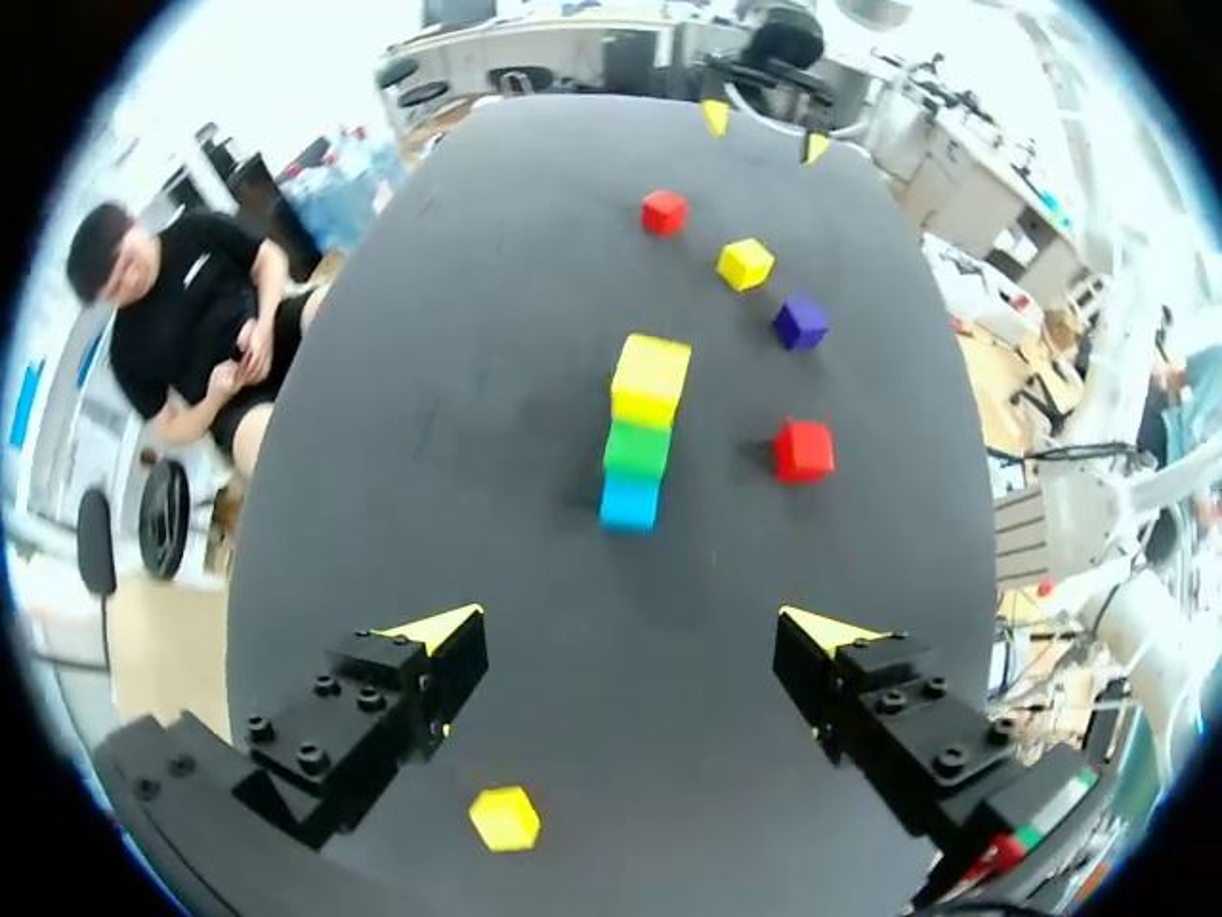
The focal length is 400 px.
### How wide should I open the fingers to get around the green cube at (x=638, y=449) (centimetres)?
About 3.2 cm.

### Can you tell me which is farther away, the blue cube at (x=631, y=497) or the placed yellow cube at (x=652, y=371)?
The blue cube.

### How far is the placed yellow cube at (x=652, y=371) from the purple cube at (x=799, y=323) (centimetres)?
About 16.1 cm.

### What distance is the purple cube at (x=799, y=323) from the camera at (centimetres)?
About 27.1 cm.

